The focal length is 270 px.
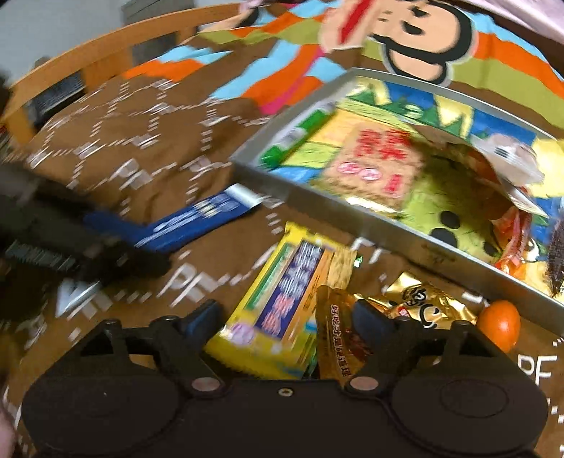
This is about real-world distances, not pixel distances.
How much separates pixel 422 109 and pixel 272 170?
8.47 inches

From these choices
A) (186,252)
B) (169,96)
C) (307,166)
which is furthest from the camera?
(169,96)

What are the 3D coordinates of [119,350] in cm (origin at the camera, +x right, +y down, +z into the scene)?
(-4.8, 3.5, 6.3)

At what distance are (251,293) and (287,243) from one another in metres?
0.04

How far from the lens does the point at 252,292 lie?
0.15 metres

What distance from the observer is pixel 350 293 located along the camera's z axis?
0.15 metres

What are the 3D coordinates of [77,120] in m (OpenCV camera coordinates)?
(-0.270, -0.147, 0.259)

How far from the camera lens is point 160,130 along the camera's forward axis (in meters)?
0.28

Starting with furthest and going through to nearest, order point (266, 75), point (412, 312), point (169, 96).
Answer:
point (266, 75), point (169, 96), point (412, 312)

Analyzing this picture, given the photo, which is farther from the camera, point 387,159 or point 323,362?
point 387,159

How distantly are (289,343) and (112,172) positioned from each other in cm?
21.7

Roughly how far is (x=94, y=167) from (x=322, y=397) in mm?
282

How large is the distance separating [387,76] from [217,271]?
33.1 centimetres

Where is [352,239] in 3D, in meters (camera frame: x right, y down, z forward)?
(0.051, 0.008, 0.190)

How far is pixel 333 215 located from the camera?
0.19 meters

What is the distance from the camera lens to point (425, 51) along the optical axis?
31.8 centimetres

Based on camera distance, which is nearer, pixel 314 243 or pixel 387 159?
pixel 314 243

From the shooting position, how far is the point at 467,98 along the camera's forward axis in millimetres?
250

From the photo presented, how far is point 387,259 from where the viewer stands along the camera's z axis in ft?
0.57

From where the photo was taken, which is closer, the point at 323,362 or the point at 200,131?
the point at 323,362

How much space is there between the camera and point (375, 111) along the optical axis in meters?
0.30

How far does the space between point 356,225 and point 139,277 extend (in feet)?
0.49

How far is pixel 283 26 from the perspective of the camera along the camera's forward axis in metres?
0.45
